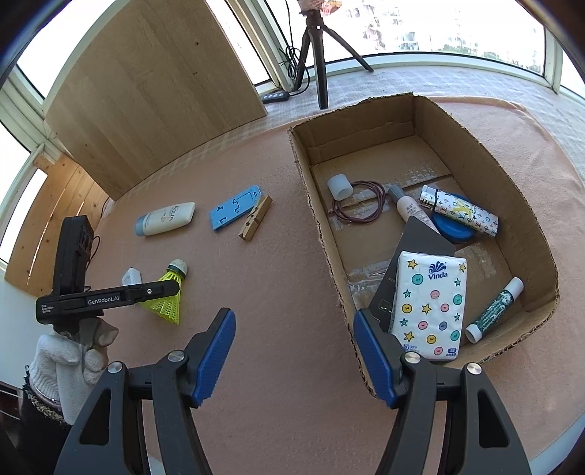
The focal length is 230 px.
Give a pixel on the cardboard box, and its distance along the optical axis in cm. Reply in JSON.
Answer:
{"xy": [314, 205], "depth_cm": 17.3}

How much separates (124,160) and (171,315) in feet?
1.542

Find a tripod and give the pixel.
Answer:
(317, 55)

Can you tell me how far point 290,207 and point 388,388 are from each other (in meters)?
0.220

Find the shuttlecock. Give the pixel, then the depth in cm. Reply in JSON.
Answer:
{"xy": [169, 309], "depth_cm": 23.1}

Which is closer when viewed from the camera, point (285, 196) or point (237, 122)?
point (285, 196)

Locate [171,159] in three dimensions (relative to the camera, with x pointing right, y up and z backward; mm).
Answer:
(-290, 224, -447)

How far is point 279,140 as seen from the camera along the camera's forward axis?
320 mm

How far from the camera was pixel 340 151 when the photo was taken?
0.251 metres

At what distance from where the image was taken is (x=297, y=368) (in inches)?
7.10

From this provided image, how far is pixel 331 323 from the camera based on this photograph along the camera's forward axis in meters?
0.187

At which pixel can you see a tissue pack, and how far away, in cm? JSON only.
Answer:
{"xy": [427, 300], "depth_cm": 13.0}

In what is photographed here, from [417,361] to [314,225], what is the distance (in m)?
0.181

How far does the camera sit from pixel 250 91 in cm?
33.6

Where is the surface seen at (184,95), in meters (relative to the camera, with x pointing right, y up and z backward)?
(-0.212, 0.308, -0.324)

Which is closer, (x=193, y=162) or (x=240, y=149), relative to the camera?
(x=240, y=149)

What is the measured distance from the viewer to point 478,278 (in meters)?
0.146

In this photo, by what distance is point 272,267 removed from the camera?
0.232 metres

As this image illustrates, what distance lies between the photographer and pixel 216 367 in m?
0.080

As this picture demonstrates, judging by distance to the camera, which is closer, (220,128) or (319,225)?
(319,225)

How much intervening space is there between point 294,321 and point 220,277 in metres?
0.105
